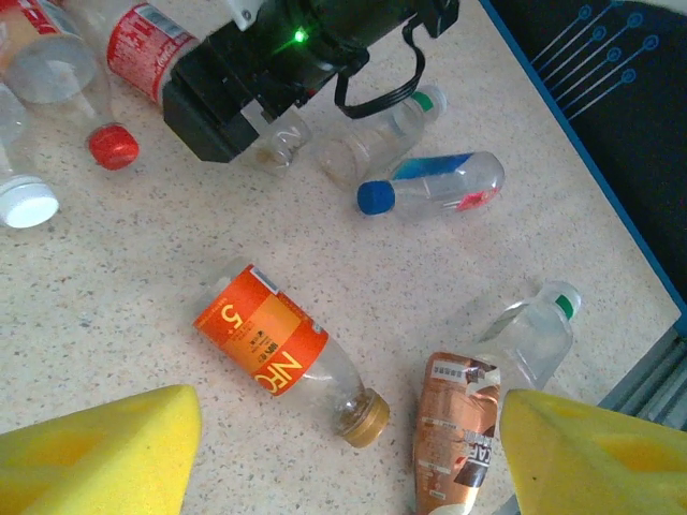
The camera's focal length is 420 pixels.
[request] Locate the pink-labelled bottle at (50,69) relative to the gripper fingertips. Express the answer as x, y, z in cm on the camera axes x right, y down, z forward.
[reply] (-20.2, -16.3, 19.0)
